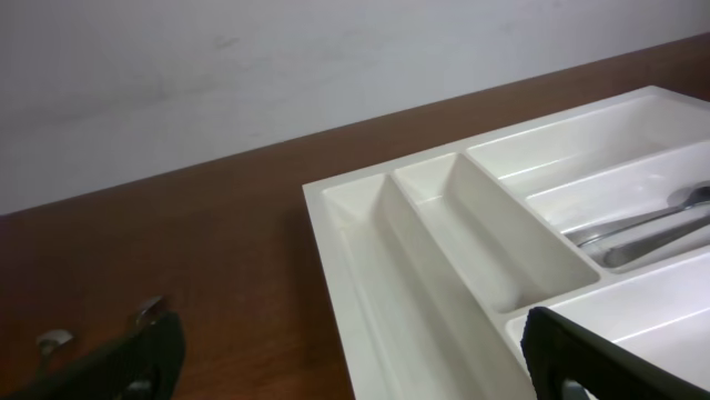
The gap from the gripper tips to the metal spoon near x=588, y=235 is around 30.3 centimetres.
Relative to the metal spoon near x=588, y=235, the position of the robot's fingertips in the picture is lower.
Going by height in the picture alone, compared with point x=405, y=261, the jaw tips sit lower.
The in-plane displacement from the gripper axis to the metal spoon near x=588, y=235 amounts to 20.6 centimetres to the right and 9.4 centimetres down.
